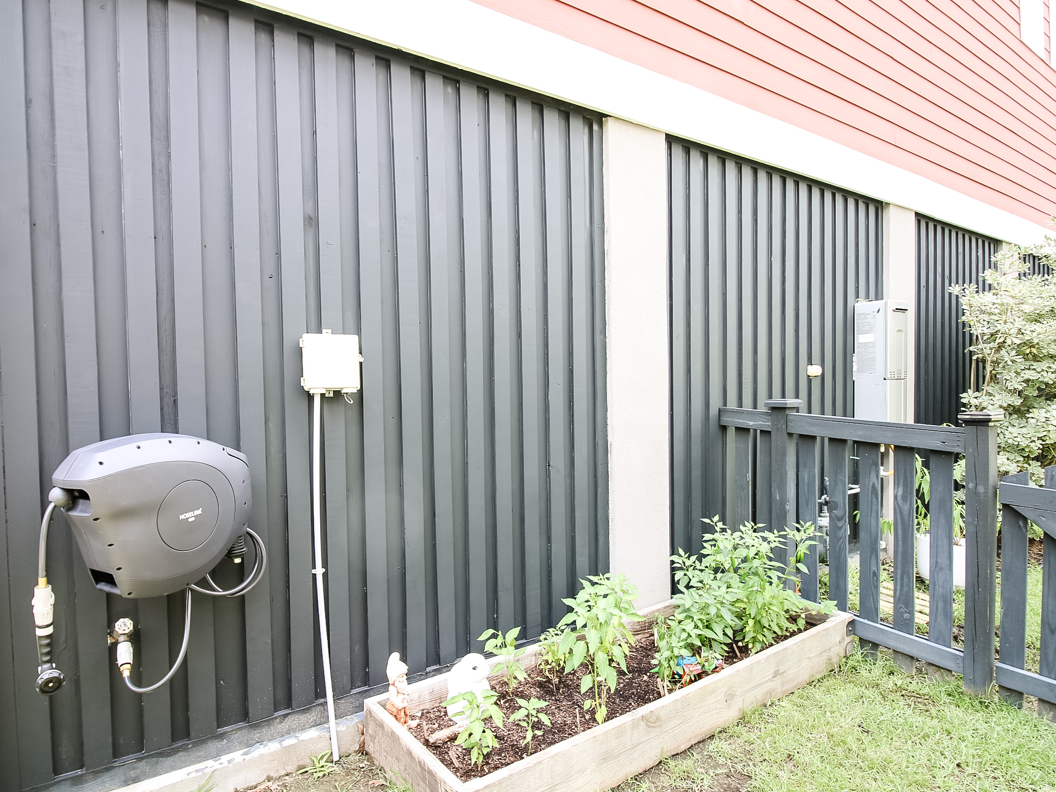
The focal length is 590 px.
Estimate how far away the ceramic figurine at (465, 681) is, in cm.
196.5
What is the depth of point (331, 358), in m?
2.00
